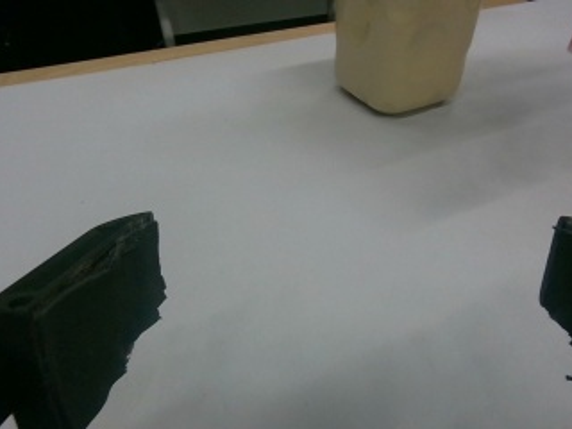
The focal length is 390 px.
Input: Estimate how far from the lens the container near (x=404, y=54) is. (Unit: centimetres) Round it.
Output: 25 centimetres.
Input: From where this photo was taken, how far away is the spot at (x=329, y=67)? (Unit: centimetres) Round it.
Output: 36 centimetres.
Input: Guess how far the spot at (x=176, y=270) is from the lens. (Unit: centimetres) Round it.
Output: 19 centimetres.
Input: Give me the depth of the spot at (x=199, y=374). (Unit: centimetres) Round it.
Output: 15 centimetres.
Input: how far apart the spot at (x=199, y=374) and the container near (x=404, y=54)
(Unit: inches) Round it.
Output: 9 inches.
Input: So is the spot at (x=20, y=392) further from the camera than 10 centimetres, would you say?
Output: No.
